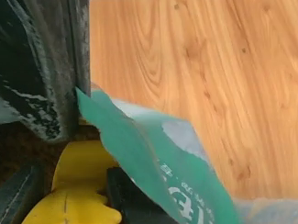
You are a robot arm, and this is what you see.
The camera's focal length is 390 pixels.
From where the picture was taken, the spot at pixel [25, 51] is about 87 millimeters away.
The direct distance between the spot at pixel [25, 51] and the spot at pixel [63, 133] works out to 29 millimeters.
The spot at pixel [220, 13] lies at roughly 610 millimeters from the camera.
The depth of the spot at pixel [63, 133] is 108 millimeters.
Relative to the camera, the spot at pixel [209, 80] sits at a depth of 554 millimeters.
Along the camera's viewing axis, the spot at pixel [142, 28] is 581 millimeters out.
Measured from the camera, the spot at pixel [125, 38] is 570 millimeters away.
